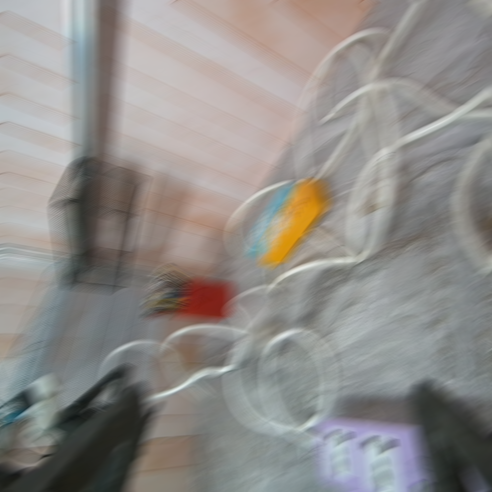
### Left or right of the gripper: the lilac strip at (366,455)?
right

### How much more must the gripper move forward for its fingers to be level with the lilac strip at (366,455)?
71 millimetres

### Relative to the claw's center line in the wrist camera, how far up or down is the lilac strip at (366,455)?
166 millimetres down

